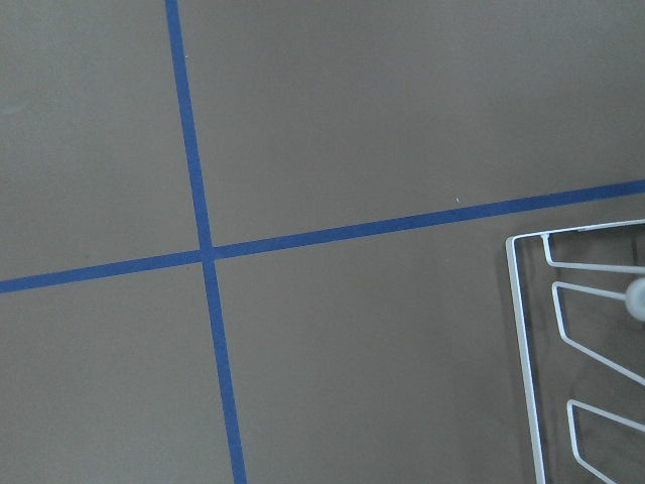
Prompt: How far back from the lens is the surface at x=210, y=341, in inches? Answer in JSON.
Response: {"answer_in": 15}

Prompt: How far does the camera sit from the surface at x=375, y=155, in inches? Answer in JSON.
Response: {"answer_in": 15}

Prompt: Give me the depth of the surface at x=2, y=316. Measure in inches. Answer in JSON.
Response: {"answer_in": 15}

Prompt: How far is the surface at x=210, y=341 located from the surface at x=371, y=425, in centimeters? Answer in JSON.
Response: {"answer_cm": 14}

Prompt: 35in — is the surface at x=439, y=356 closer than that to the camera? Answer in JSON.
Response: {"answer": true}

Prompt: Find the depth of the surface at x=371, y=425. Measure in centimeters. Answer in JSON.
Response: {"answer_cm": 37}

